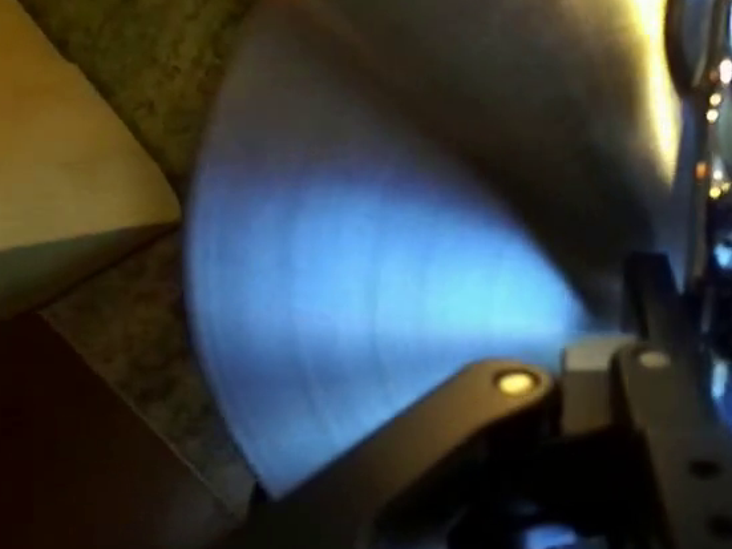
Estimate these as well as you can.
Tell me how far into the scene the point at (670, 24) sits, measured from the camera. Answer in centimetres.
15.5
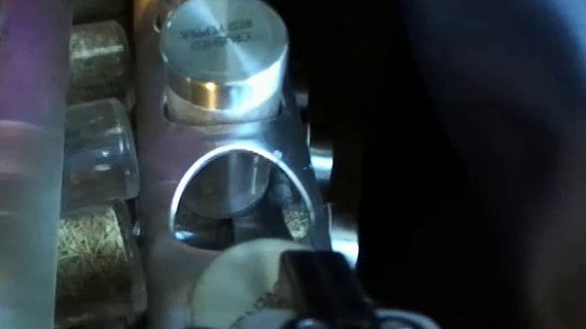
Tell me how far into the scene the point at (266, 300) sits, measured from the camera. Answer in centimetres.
17.1
